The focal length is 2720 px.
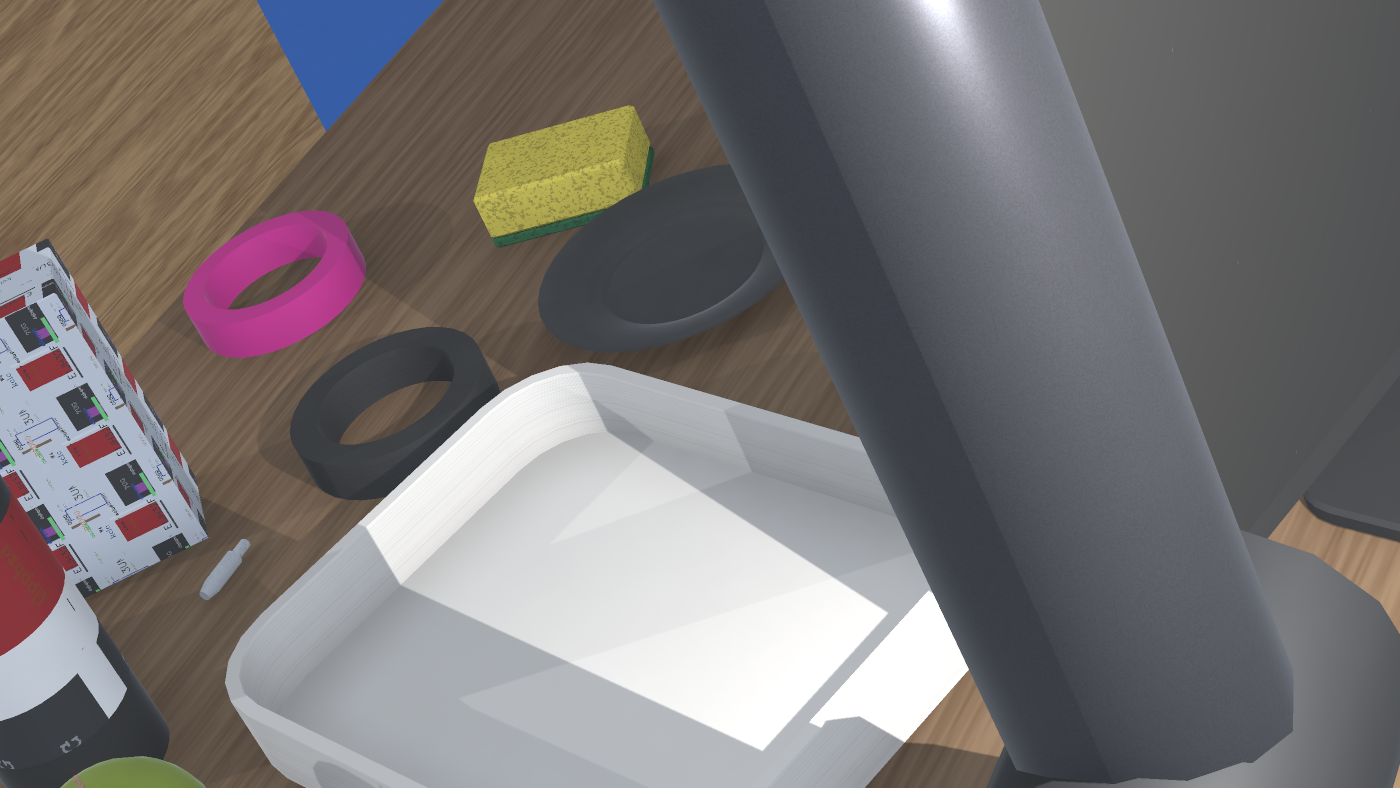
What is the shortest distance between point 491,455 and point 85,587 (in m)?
0.230

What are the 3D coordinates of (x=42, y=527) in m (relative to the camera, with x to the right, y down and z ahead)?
(-0.326, 0.066, 1.344)

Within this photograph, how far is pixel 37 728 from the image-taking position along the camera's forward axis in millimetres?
1196

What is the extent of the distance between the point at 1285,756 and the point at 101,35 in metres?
2.416

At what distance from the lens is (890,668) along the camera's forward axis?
1063 millimetres

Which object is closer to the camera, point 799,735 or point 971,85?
point 971,85

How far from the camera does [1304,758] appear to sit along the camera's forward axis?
2.411 ft

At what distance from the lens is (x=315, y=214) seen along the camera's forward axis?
1.548 meters

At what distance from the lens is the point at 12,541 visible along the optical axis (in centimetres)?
116.6

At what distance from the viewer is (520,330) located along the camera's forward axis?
55.89 inches

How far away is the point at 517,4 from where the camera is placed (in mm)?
1720

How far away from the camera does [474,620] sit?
1236mm

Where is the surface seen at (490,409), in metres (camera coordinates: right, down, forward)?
(-0.100, 0.007, 1.295)

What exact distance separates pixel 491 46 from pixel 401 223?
0.600ft

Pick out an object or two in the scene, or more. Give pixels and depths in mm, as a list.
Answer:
- box [84,433]: 1325 mm

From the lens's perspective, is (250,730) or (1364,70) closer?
(1364,70)

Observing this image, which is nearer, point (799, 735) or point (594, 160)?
point (799, 735)

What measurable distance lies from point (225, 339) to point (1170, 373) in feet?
2.951
